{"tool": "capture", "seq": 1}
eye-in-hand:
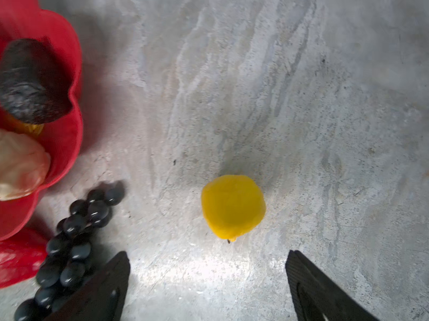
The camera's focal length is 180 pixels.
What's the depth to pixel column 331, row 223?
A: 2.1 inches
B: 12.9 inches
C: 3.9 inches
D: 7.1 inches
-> D
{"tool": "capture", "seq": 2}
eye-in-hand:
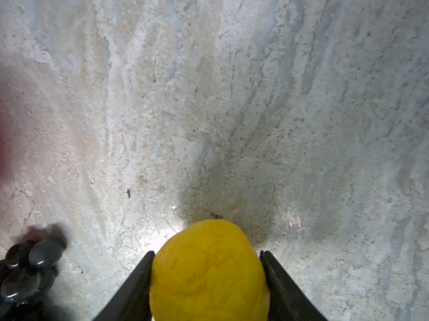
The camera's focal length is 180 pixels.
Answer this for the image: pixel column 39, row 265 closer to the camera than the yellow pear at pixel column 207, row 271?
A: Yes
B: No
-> B
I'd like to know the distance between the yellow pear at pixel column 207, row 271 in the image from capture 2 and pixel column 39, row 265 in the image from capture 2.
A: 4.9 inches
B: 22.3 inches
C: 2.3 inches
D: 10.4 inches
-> A
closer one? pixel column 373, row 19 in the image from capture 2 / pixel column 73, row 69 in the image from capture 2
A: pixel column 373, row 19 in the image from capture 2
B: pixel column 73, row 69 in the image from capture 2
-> A
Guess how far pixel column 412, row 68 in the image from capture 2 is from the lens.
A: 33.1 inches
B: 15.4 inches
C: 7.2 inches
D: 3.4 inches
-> D
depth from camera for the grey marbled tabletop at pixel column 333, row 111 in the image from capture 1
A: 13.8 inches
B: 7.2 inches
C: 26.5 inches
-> B
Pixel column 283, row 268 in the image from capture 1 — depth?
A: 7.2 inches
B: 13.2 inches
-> A
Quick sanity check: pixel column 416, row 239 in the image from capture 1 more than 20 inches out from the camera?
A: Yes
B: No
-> B
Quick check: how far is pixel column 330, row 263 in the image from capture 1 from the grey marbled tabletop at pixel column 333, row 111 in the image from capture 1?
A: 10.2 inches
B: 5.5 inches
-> B
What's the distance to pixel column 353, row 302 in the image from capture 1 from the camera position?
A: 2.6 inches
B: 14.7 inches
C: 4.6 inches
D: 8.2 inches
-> A
